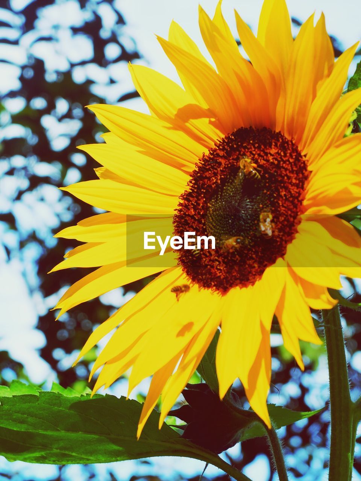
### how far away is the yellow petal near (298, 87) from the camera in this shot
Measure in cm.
61.9 centimeters.

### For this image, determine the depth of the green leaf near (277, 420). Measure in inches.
27.5 inches.

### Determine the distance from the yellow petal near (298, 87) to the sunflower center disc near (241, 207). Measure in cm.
11.9 centimeters.

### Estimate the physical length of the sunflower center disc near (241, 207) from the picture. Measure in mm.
133 millimeters.

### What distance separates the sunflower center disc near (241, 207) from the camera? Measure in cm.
69.7 centimeters.

